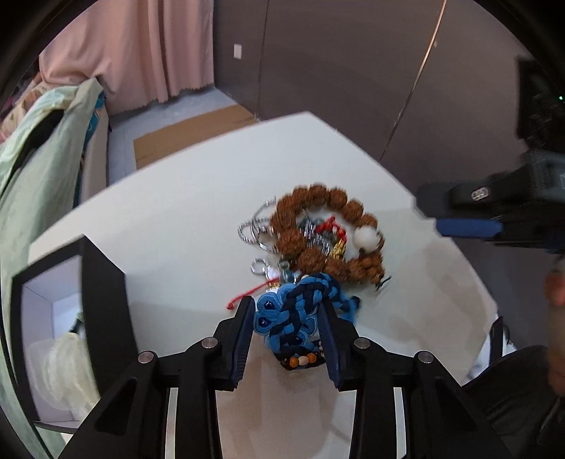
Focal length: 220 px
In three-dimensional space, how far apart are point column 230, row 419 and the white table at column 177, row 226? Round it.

Just about 0.15 m.

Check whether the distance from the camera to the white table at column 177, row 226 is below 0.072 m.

No.

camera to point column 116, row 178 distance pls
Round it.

Point column 116, row 178 sits about 0.77 m away.

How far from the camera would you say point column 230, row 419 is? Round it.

Point column 230, row 419 sits about 0.10 m away.

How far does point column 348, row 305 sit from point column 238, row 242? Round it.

Estimated: 0.09 m.

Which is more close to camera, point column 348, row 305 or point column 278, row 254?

Closer: point column 348, row 305

